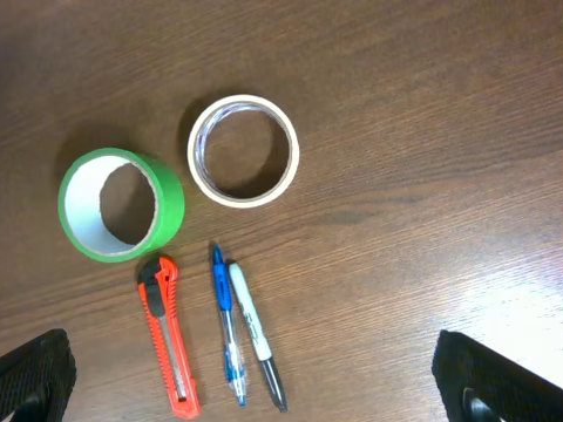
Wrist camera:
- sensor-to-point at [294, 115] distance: 33 centimeters
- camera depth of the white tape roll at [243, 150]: 33 centimeters
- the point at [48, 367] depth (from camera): 8 centimeters
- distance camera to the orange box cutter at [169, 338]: 34 centimeters
